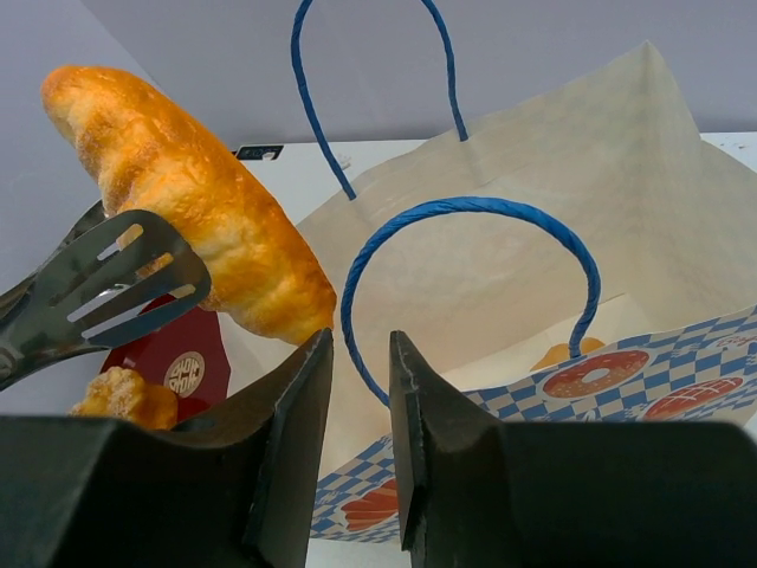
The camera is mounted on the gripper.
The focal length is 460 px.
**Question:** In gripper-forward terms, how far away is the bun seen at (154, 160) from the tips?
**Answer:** About 5.6 cm

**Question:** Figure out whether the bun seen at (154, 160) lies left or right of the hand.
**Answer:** Left

